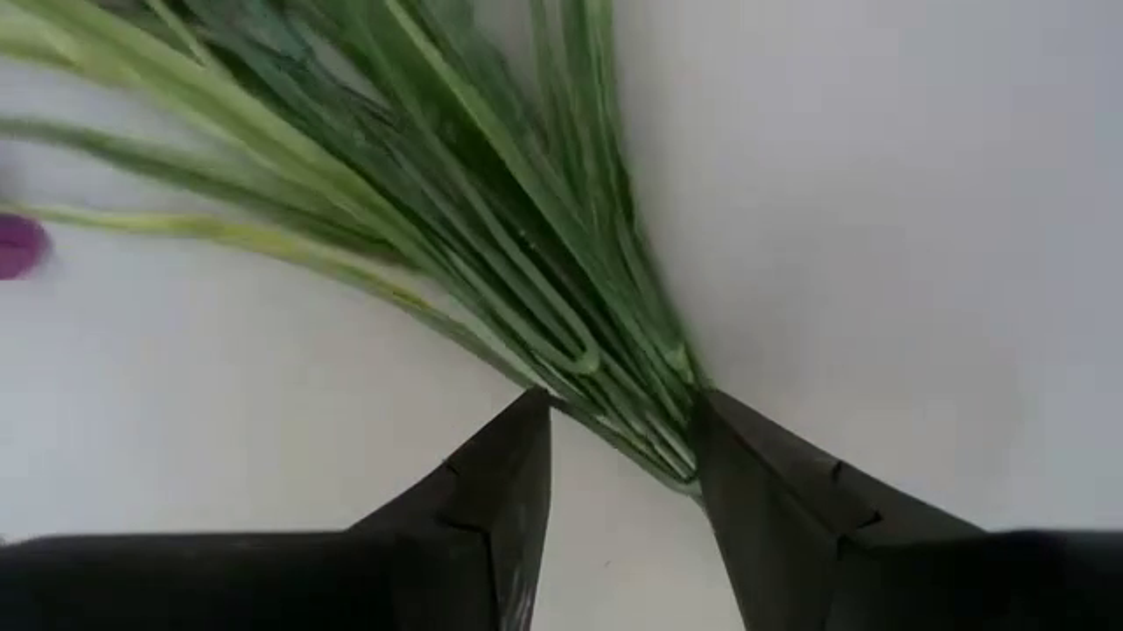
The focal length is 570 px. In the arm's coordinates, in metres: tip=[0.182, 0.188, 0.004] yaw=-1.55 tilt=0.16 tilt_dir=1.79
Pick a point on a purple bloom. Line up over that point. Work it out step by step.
Purple bloom: at (21, 230)
Where the gripper would land: (627, 400)
Error right in the image ≈ -0.125 m
Error up in the image ≈ 0.032 m
Image right, in the arm's axes = (cos(yaw), sin(yaw)) = (cos(-1.55), sin(-1.55)) = (0.021, -1.000)
Image up, in the arm's axes = (-sin(yaw), cos(yaw)) = (1.000, 0.021)
Move = error right × image right + error up × image up = -0.125 × (0.021, -1.000) + 0.032 × (1.000, 0.021) = (0.029, 0.126) m
Goal = tip + move = (0.182, 0.188) + (0.029, 0.126) = (0.211, 0.314) m
Distance to move = √(0.029² + 0.126²) = 0.129 m
Lined up to begin with (within 0.02 m)? 0.129 ≥ 0.02, so no
